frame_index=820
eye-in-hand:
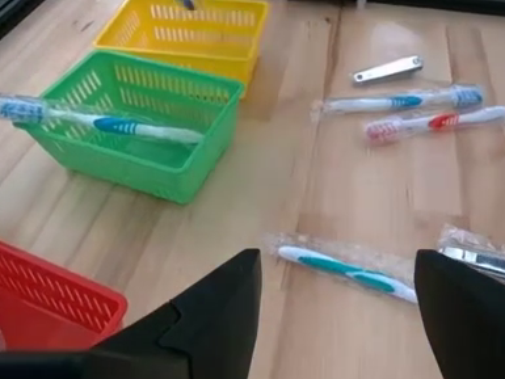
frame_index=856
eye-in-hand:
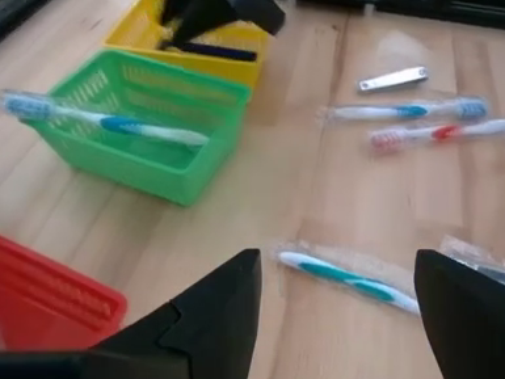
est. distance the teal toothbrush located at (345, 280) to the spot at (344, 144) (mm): 148
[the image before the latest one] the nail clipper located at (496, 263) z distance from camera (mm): 294
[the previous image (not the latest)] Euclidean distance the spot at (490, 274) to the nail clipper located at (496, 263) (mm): 9
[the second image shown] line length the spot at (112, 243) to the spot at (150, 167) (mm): 71
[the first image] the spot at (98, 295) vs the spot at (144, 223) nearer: spot at (98, 295)
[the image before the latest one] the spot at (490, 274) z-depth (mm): 294
